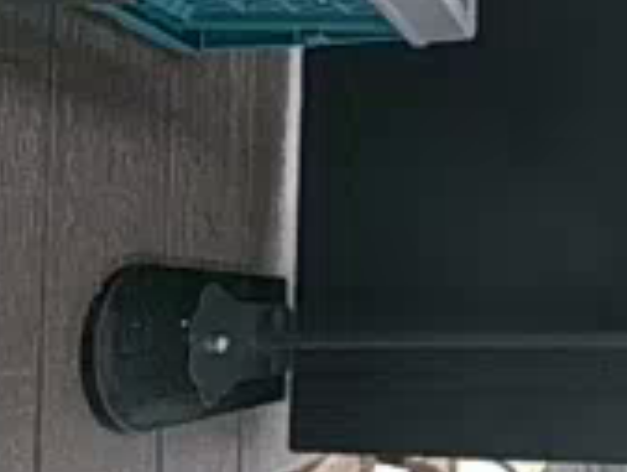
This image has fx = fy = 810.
**Would the spot at pixel [228, 351] be more than 200 millimeters from the camera in this shot? Yes or no?**
Yes.

**Tell me the distance between the camera and the spot at pixel [105, 105]. In millimetres, please.**
414

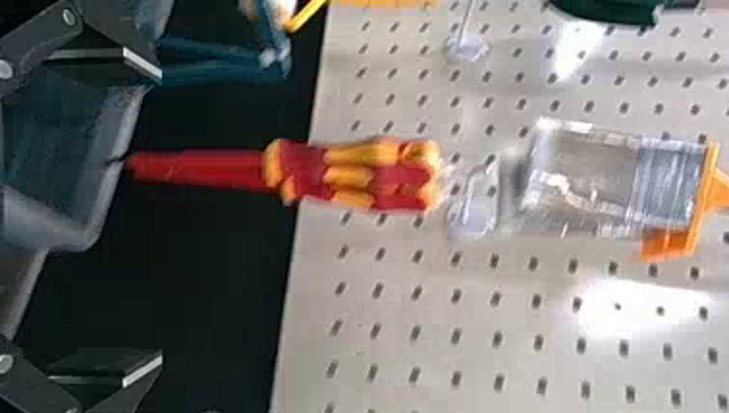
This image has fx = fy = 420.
**Would the spot at pixel [326, 317] be more than 730 millimeters from the camera in this shot? Yes or no?**
No.

**Tell me the distance between the camera and the spot at pixel [170, 82]. In millimetres, please.**
309

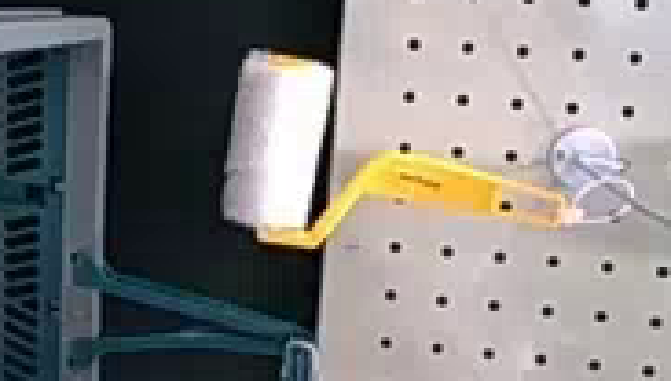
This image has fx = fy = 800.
**Would the spot at pixel [166, 294] be more than 200 millimeters from the camera in this shot? Yes or no?**
Yes.

**Tell me the distance between the camera and the spot at pixel [544, 239]. In millimetres, please.**
474

